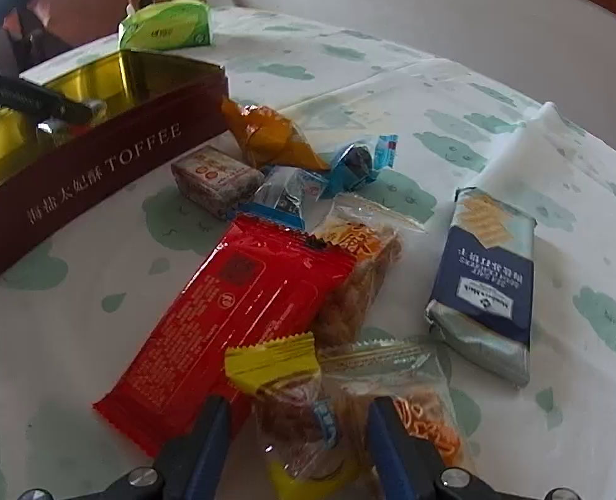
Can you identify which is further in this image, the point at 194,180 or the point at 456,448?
the point at 194,180

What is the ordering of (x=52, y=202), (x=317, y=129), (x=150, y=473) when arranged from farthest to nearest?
(x=317, y=129), (x=52, y=202), (x=150, y=473)

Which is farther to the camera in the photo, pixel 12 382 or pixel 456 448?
pixel 12 382

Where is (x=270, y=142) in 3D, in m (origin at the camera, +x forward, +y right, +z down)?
(0.234, -0.023, -0.068)

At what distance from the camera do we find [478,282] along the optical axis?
0.174 m

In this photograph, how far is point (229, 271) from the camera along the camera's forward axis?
0.510 feet

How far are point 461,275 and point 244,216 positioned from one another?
108 mm

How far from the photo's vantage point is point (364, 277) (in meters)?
0.163

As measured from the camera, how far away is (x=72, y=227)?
211mm

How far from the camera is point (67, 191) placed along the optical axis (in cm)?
20.3

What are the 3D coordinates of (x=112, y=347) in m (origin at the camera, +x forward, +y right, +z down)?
(0.156, -0.091, 0.043)

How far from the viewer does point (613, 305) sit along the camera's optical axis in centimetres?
19.2

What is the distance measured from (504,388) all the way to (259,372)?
0.115 metres

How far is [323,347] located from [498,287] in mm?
95

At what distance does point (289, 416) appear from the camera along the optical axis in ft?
0.358

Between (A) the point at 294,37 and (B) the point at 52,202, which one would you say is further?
(A) the point at 294,37

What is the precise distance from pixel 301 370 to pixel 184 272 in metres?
0.096

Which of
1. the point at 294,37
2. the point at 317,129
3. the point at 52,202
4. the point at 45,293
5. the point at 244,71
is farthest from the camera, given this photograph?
the point at 294,37

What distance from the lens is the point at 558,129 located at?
363 mm

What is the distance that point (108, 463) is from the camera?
118 mm

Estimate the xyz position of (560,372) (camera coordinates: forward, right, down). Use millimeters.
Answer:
(158, 131, 58)

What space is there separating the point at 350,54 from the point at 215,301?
43.5 cm

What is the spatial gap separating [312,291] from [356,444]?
0.060 metres
